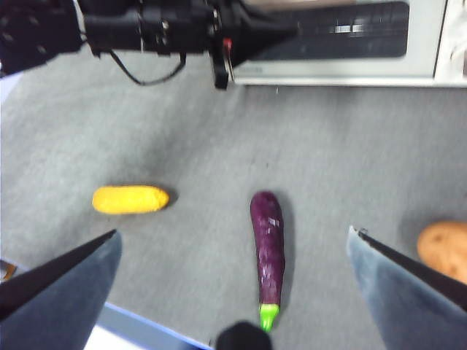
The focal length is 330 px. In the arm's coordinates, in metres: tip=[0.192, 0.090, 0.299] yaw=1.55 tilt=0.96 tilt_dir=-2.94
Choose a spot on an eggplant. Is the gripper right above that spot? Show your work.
Eggplant: at (268, 245)
Where the gripper would land: (316, 328)
Error right in the picture ≈ -0.041 m
Error up in the picture ≈ 0.086 m
Picture right, in the arm's axes = (cos(yaw), sin(yaw)) = (cos(1.55), sin(1.55)) = (0.021, 1.000)
Picture up, in the arm's axes = (-sin(yaw), cos(yaw)) = (-1.000, 0.021)
Move = error right * picture right + error up * picture up = -0.041 * (0.021, 1.000) + 0.086 * (-1.000, 0.021) = (-0.087, -0.039) m
Goal = tip + move = (0.192, 0.090) + (-0.087, -0.039) = (0.105, 0.051) m
Length of the move = sqrt((-0.087)^2 + (-0.039)^2) = 0.095 m
Lined up (within 0.02 m)? 0.095 >= 0.02, so no
